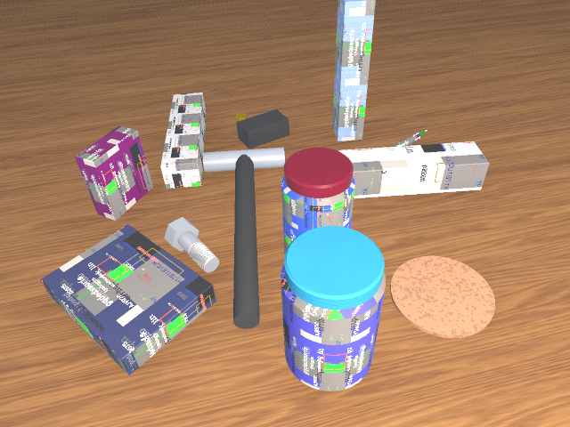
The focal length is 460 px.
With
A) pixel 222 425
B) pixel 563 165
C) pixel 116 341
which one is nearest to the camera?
pixel 222 425

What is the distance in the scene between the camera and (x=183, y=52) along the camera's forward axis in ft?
3.13

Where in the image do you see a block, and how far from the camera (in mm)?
[263, 128], 662 mm

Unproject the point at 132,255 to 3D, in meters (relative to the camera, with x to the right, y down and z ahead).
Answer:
(-0.160, 0.044, 0.477)

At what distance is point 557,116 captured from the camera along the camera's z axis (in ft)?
2.34

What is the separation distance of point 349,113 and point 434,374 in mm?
380

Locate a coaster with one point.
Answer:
(443, 296)

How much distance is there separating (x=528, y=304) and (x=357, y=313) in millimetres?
231

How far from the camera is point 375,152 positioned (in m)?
0.58

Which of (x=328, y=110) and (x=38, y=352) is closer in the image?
(x=38, y=352)

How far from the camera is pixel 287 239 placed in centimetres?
47.0

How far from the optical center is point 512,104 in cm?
74.6

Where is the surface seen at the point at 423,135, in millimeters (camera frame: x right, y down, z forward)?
(208, -117, 684)

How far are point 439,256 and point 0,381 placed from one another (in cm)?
44.1

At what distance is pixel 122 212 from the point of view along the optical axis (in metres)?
0.57

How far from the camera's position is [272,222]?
54.9 cm

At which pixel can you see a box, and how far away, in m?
(417, 169), 0.554 m

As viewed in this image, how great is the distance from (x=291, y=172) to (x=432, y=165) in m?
0.22

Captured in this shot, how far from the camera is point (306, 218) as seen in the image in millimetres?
428

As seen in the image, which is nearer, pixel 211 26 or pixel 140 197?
pixel 140 197
